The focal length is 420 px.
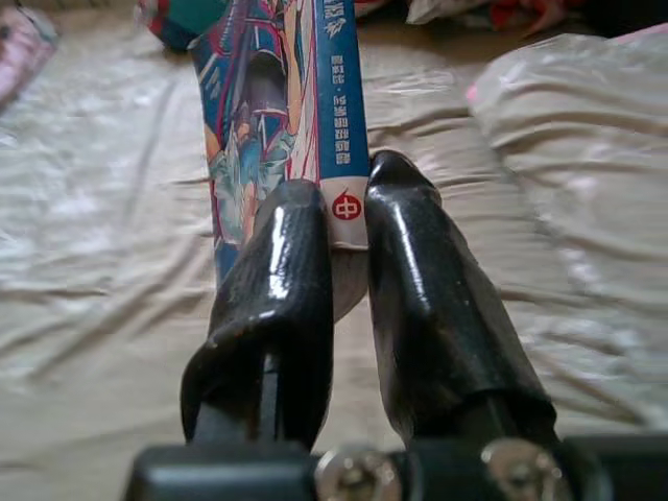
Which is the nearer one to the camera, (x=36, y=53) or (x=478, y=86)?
(x=478, y=86)

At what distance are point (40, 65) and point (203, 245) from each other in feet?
2.681

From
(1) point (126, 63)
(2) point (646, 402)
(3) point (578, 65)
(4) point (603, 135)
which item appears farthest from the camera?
(1) point (126, 63)

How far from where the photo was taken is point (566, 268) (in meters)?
0.463

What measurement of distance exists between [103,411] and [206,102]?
1.126 ft

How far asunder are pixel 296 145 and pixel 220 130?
0.104 m

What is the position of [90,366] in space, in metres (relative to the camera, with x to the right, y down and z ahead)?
(-0.259, 0.128, 0.445)

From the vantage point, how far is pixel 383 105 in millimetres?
753

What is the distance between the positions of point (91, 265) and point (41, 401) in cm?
18.6

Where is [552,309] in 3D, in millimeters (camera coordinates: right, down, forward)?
(229, 64, 427)

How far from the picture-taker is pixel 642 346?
1.178 ft

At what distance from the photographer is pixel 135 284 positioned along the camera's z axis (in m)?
0.519

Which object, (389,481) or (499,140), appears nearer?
(389,481)

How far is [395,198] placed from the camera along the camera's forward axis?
0.071 metres

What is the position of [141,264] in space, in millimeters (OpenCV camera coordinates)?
(-249, 22, 543)

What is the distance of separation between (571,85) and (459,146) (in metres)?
0.170

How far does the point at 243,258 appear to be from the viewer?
0.068m

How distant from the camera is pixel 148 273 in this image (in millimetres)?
530

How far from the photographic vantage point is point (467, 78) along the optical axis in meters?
0.788

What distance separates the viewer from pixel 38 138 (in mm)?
795

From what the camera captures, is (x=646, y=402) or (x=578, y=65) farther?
(x=578, y=65)

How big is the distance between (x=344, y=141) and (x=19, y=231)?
706mm

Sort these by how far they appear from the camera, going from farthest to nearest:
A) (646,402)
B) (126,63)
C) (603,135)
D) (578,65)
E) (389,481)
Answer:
(126,63) → (578,65) → (603,135) → (646,402) → (389,481)
